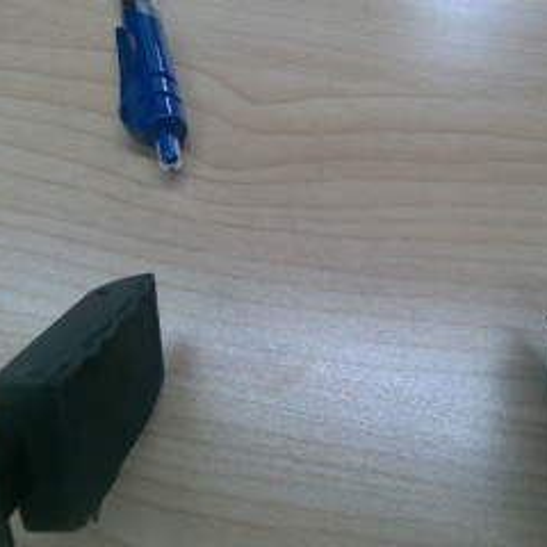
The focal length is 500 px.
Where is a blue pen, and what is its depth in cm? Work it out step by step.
Position in the image: (151, 105)
Opposite edges: (121, 93), (174, 80)
Size in the image = √((174 - 121)² + (93 - 80)²) = 55 px
Physical size ≈ 1.5 cm
Depth = focal length · physical size / size in the image = 500 · 1.5 / 55 = 13.6 cm
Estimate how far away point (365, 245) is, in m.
0.118
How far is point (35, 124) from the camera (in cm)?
13.6
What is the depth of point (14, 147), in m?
0.133
